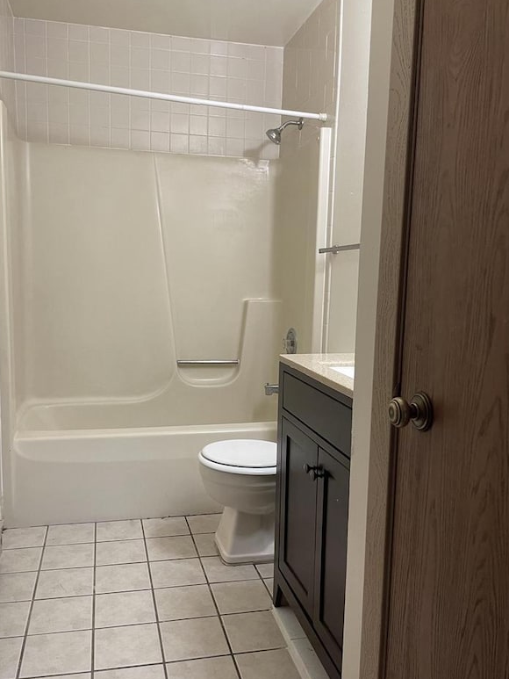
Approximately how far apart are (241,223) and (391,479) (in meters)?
2.50

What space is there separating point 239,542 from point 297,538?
0.58 m

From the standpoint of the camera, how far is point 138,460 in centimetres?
262

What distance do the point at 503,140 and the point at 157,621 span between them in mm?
1761

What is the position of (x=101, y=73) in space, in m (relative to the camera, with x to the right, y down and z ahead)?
(-0.82, -1.42, 3.09)

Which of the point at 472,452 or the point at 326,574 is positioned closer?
the point at 472,452

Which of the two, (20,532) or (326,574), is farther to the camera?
(20,532)

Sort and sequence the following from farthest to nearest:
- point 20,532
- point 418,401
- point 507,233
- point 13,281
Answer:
1. point 13,281
2. point 20,532
3. point 418,401
4. point 507,233

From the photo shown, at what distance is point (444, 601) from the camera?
0.83m

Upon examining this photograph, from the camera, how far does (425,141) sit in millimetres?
884

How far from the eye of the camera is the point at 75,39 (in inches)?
119

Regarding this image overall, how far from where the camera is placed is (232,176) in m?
3.26

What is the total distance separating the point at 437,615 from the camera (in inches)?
33.3

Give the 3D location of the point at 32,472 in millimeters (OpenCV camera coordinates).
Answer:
(-956, 569, 2498)

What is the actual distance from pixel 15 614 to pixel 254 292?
2034 mm

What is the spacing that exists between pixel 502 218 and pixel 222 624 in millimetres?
1638

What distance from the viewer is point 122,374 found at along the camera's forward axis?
3.22m

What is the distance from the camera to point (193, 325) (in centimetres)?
332

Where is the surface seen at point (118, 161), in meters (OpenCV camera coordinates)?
(-0.73, -0.95, 3.10)

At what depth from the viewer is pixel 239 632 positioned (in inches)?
73.0

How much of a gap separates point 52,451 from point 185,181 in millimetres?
1596

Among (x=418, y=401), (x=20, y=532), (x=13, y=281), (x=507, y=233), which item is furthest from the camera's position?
(x=13, y=281)

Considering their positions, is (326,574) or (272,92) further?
(272,92)
